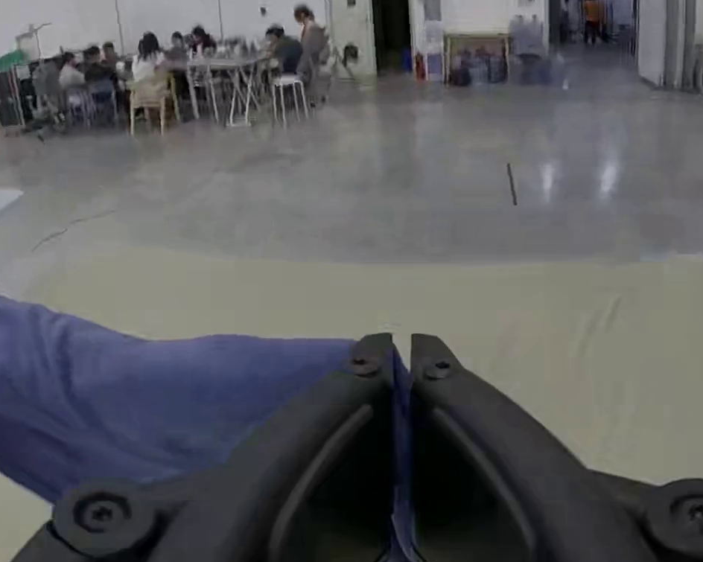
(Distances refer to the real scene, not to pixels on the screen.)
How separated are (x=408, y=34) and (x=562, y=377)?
6.859 m

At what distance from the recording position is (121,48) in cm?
687.0

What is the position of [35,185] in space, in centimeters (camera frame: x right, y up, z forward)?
(-332.2, 73.7, 359.9)

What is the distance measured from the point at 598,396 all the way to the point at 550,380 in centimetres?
9.1

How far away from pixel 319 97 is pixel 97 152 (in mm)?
2980

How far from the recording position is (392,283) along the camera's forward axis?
1.001 metres

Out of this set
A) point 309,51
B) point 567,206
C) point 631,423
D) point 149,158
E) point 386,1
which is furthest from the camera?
point 386,1

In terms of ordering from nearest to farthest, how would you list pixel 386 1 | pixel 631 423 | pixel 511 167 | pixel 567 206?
pixel 631 423
pixel 567 206
pixel 511 167
pixel 386 1

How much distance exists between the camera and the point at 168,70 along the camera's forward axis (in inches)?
179.96

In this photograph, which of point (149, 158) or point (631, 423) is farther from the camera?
point (149, 158)

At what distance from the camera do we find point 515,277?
953mm

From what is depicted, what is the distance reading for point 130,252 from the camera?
1248 millimetres

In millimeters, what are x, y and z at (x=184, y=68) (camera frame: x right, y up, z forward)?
(-2227, 2571, 4687)

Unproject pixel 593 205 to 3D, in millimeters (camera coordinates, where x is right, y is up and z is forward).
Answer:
(1435, 393, 2221)

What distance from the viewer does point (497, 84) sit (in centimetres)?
535.4

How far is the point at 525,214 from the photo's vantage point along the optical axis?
2228mm

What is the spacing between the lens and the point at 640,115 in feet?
12.000

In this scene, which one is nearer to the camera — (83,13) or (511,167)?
(511,167)

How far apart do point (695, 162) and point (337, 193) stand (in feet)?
9.315

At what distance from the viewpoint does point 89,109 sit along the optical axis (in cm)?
501.3

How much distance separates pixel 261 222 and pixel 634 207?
224.7 cm

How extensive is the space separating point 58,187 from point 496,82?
5708 mm

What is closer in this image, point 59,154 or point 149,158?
point 149,158
